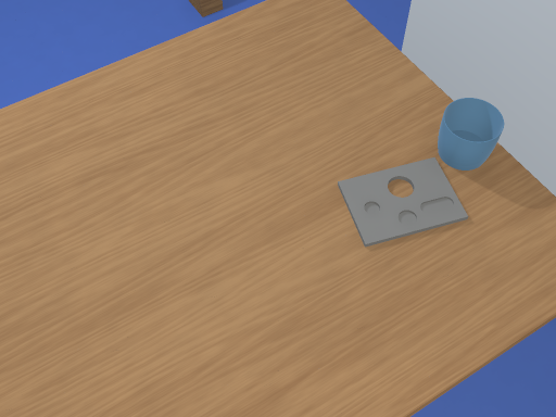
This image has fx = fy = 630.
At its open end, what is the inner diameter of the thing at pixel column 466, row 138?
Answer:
9.3 centimetres
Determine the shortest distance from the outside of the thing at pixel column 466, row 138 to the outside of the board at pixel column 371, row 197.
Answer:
1.1 centimetres
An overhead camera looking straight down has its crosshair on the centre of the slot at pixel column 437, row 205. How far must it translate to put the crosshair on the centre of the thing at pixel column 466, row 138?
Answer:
13.1 centimetres
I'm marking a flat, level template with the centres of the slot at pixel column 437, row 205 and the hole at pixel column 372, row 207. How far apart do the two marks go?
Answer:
10.4 centimetres
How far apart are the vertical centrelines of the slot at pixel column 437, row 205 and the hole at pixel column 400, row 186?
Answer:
6.5 centimetres
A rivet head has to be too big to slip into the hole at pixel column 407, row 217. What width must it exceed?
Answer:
3.0 centimetres
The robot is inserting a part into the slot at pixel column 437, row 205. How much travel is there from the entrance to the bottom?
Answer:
0.4 centimetres
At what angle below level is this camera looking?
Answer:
56°
